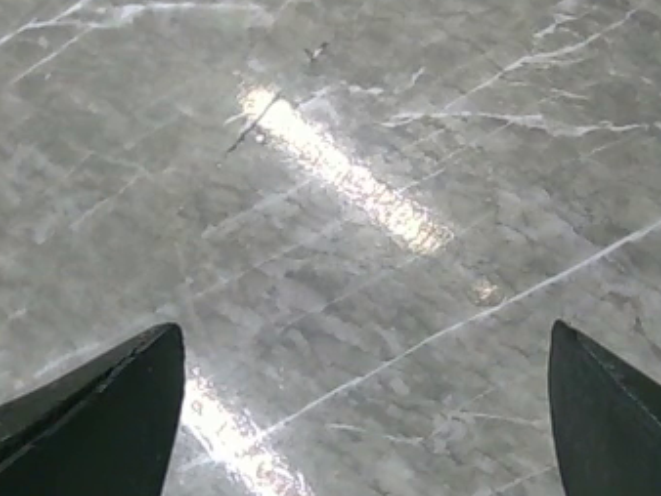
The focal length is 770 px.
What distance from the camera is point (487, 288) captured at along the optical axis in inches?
14.27

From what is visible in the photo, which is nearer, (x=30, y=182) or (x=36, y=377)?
(x=36, y=377)

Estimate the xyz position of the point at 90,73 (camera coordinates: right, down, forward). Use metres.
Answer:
(-0.138, -0.101, 0.455)

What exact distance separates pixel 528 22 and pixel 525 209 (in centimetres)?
10.2

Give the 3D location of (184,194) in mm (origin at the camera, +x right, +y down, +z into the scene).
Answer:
(-77, -29, 418)

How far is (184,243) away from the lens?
0.411 m

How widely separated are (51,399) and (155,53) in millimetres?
370

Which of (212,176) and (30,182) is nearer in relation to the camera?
(212,176)

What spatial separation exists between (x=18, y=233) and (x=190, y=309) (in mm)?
116

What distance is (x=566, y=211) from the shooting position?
1.186ft

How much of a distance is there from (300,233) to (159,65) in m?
0.135

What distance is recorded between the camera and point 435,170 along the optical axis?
38.4cm

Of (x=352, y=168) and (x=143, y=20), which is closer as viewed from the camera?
(x=352, y=168)

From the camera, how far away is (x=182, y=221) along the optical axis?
41.5 cm

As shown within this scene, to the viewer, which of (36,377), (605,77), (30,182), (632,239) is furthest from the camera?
(30,182)

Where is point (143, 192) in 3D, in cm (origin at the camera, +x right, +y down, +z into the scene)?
(-10.1, -3.0, 42.6)

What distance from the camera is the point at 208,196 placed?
414 millimetres

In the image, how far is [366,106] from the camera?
40.3cm

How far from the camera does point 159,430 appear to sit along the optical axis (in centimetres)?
13.8

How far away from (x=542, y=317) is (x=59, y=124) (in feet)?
0.955

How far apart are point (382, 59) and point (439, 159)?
66mm

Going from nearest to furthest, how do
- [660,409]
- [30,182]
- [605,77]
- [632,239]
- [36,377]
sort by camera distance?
1. [660,409]
2. [632,239]
3. [605,77]
4. [36,377]
5. [30,182]

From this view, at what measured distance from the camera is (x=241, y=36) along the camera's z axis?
0.434m
